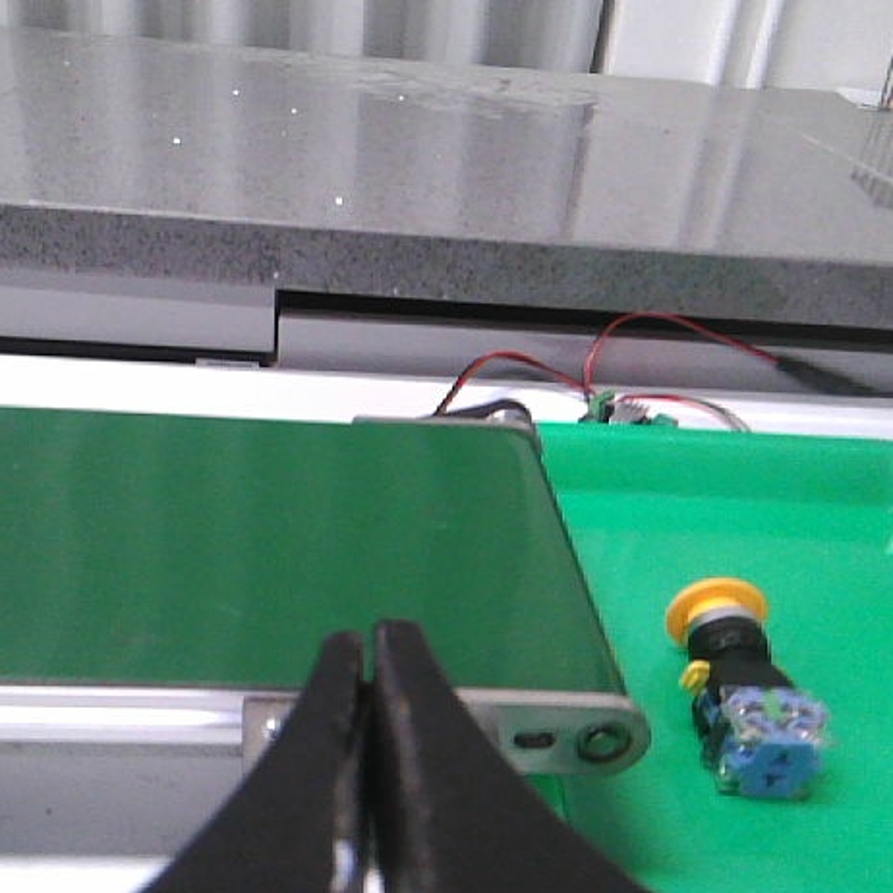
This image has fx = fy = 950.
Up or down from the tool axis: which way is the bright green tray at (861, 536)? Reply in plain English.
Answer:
To aim directly at the bright green tray at (861, 536), the end effector must shift, in its own frame, down.
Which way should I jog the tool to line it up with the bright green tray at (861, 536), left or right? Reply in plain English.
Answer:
In this image, the bright green tray at (861, 536) sits on the gripper's right.
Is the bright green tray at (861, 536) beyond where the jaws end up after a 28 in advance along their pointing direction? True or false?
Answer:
false
